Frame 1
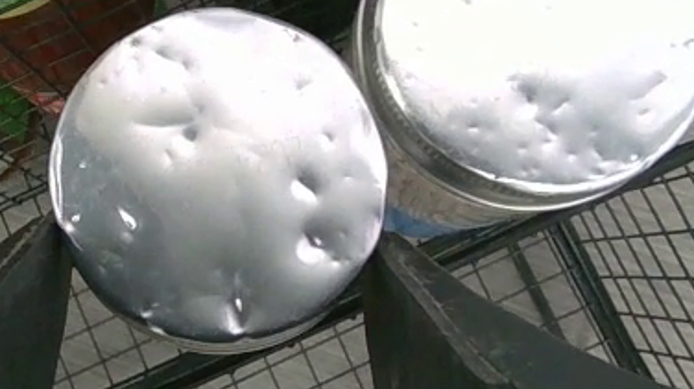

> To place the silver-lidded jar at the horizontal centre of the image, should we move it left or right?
Right.
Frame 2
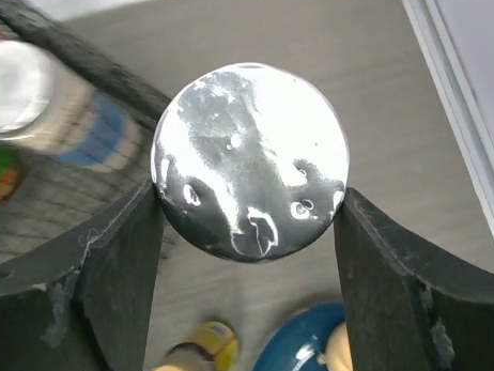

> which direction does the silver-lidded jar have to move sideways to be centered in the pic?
Right.
